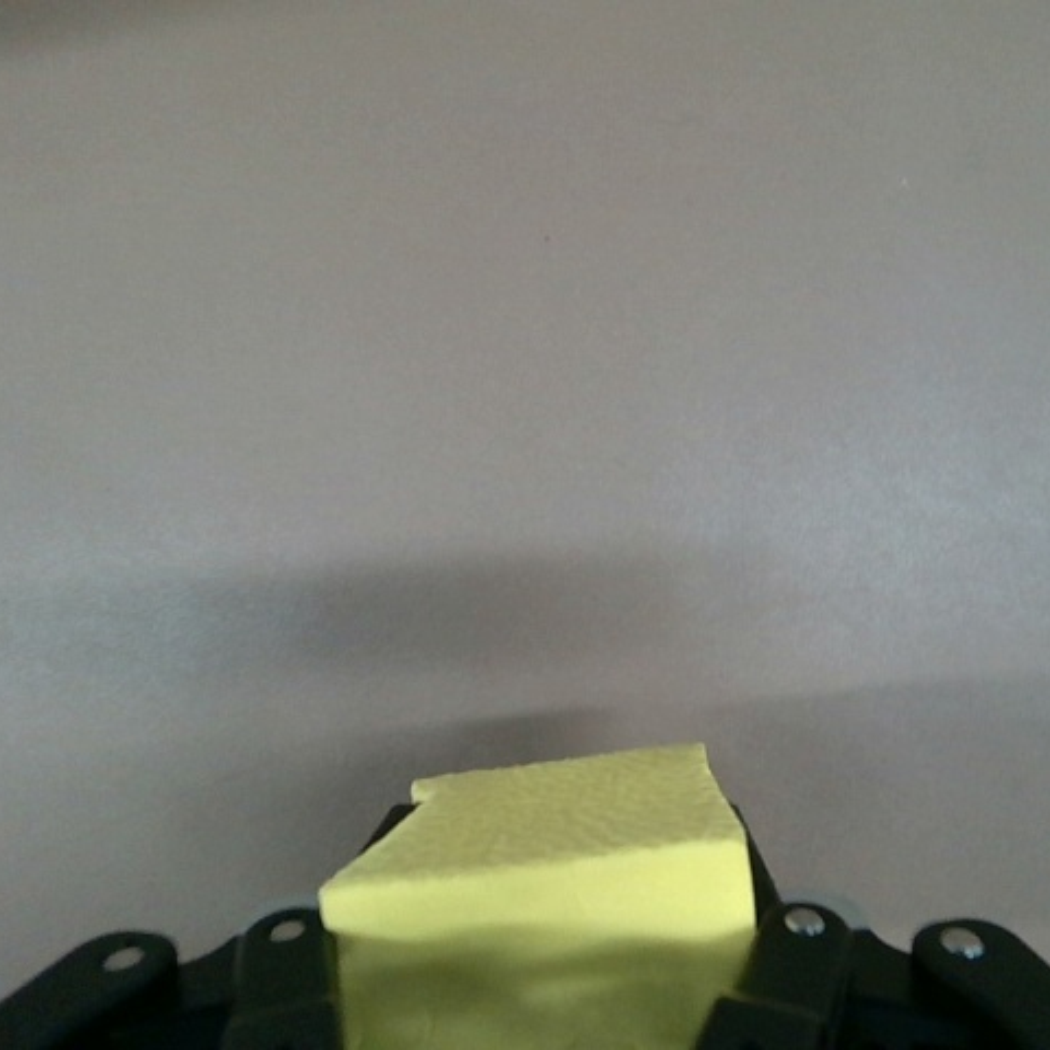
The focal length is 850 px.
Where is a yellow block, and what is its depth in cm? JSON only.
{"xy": [561, 906], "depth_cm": 11.8}
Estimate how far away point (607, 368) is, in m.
0.25
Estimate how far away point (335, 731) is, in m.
0.25
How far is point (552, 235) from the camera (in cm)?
25.7
